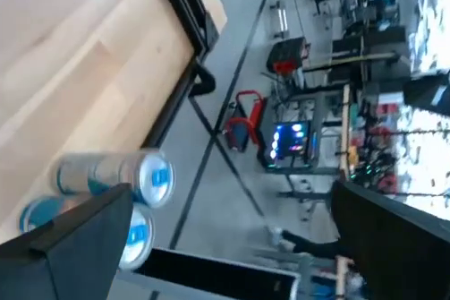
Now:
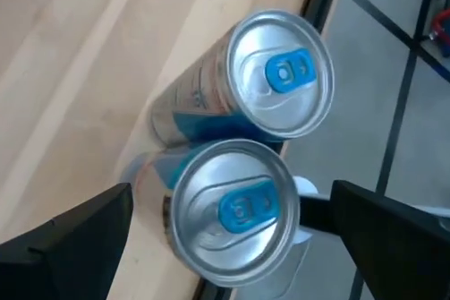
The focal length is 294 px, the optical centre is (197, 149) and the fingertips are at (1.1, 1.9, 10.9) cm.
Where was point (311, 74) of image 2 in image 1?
[167, 178]
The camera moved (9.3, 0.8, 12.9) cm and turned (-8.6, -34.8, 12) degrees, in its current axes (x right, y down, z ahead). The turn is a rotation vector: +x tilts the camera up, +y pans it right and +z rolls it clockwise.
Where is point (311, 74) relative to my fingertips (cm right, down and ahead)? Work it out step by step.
In image 1: (167, 178)
Lens distortion: small
Without the rotation = (167, 178) rotated by (8.6, 34.8, -12) degrees = (361, 119)
Disparity in x = 361 − 311 = 50 px
Pixels from centre = 361 − 197 = 164 px
Depth = (focal length × move right − pixels from centre × move ahead) / disparity = (294 × 9.3 − 164 × 12.9) / 50 = (2734.2 − 2115.6) / 50 = 618.6 / 50 = 12.4 cm
Right of the camera = (x − centre x) × depth / focal length = (311 − 197) × 12.4 / 294 = 4.8 cm
Down from the camera = (y − centre y) × depth / focal length = (74 − 149) × 12.4 / 294 = -3.2 cm
Offset = (right, down, depth) − fingertips = (4.8, -3.2, 12.4) − (1.1, 1.9, 10.9) = (3.7, -5.1, 1.5) cm
Is that point where the fingertips would close? no
